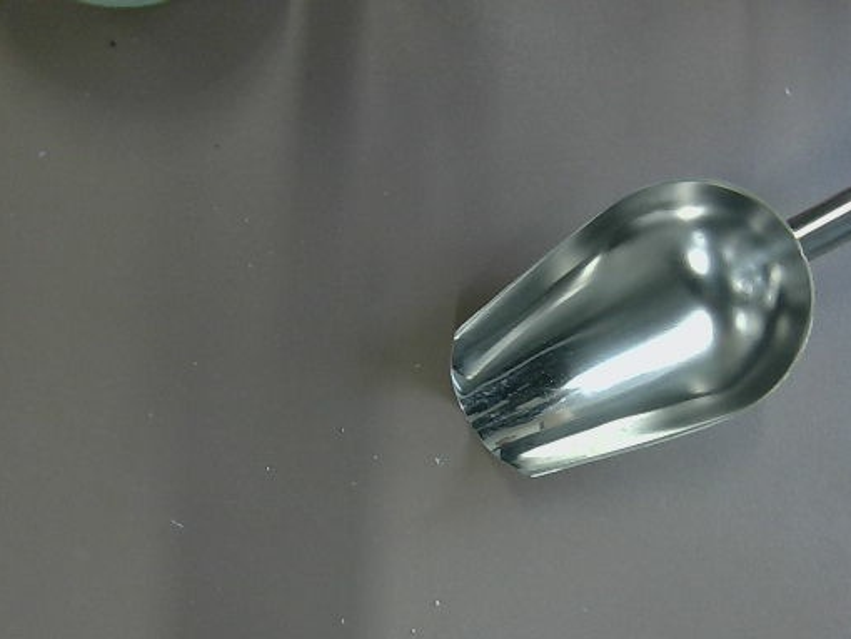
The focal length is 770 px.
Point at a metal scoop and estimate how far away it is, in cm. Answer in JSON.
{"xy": [666, 316], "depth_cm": 31.4}
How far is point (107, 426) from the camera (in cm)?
34.1
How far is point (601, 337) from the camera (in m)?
0.317
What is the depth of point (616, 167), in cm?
34.0
